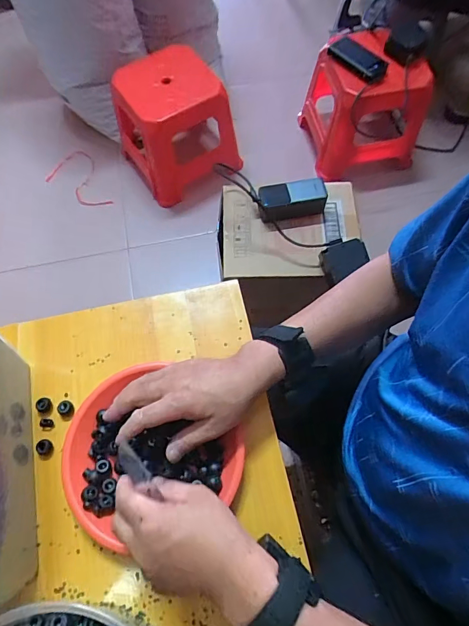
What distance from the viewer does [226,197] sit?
80.3cm

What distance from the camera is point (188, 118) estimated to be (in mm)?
996

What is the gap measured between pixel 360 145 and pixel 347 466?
0.879 metres

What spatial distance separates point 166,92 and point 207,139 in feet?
0.840

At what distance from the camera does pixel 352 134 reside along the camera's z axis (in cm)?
103.2

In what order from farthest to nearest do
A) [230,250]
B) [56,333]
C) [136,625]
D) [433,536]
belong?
[230,250] > [56,333] > [136,625] > [433,536]

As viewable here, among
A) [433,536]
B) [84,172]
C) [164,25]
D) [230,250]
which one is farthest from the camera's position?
[84,172]

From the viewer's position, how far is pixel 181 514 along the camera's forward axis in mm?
340

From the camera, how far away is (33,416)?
1.554 feet

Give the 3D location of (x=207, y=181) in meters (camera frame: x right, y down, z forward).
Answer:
(-0.077, -0.371, 1.127)

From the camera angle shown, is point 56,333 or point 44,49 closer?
point 56,333

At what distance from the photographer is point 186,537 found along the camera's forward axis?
326 mm

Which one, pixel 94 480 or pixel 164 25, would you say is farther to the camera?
pixel 164 25

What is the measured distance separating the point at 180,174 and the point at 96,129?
0.328 m

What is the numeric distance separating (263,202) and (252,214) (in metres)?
0.043

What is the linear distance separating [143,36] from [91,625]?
4.048 ft

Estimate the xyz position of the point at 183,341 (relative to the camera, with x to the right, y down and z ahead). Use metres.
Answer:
(-0.066, 0.037, 0.514)

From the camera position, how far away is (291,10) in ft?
4.219

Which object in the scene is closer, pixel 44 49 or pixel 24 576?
pixel 24 576

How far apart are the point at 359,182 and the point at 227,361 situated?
0.903 meters

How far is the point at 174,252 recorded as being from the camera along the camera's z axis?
3.627 feet

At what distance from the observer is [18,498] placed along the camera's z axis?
43.7 centimetres

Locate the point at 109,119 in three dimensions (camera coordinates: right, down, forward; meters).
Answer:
(-0.364, -0.563, 1.159)
